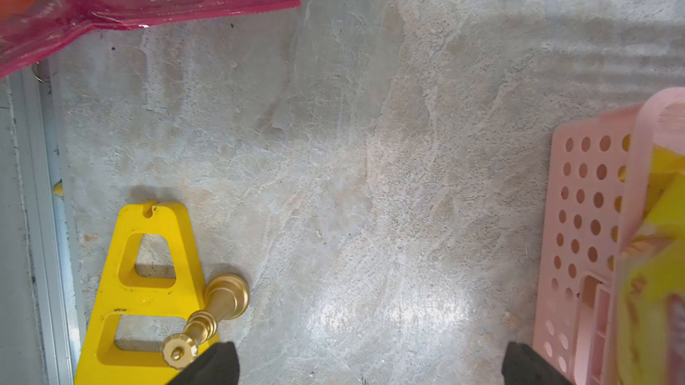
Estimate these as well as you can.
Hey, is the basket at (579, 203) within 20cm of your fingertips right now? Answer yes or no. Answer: yes
